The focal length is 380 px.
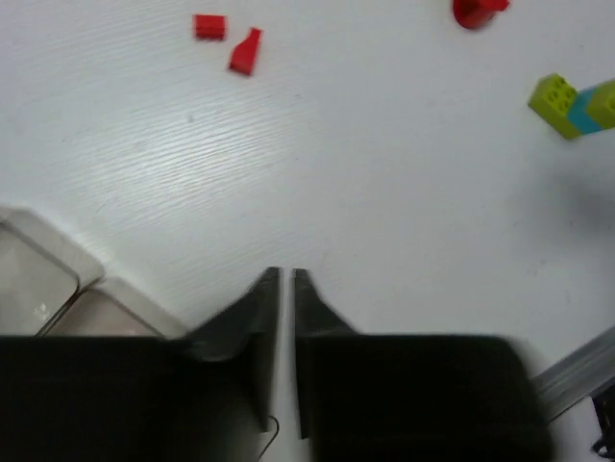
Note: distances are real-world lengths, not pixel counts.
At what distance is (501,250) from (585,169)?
0.142 m

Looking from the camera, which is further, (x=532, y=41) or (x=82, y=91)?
(x=532, y=41)

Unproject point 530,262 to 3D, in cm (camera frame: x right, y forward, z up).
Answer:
(23.8, 38.5, -2.8)

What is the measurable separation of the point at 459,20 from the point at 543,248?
0.243 m

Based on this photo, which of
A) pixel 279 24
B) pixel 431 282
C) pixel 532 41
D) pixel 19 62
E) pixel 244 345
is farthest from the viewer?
pixel 532 41

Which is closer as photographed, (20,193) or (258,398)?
(258,398)

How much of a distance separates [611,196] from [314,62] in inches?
14.28

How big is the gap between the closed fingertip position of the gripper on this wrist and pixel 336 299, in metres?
0.187

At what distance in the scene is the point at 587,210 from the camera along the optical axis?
1.331ft

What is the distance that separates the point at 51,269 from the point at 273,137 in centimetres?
19.3

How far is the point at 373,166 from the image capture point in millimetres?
337

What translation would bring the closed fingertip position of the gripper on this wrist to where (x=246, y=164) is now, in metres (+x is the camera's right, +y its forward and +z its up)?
(-0.038, 0.157, 0.074)

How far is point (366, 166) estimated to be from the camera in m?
0.335

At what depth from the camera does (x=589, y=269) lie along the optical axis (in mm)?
407

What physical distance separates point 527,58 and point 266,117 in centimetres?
28.4

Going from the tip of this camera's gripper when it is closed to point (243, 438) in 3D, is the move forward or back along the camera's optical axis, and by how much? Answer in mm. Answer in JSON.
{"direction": "back", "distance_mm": 79}

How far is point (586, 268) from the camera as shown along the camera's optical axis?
0.406 meters

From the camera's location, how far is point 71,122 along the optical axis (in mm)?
271

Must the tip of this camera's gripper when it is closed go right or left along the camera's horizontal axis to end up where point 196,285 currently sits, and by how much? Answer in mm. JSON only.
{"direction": "left", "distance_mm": 76}

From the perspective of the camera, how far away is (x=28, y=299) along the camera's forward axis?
26.3 centimetres

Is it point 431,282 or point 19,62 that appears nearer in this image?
point 19,62

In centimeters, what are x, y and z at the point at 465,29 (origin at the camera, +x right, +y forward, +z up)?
(16.1, 36.3, 19.9)

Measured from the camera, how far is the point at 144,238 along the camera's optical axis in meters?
0.285

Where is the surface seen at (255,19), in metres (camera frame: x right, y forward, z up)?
(-0.037, 0.307, 0.176)

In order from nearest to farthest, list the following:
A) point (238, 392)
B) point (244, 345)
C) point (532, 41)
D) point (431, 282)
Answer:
1. point (238, 392)
2. point (244, 345)
3. point (431, 282)
4. point (532, 41)

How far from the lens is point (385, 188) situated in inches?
13.39

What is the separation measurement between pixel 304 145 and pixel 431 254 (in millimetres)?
156
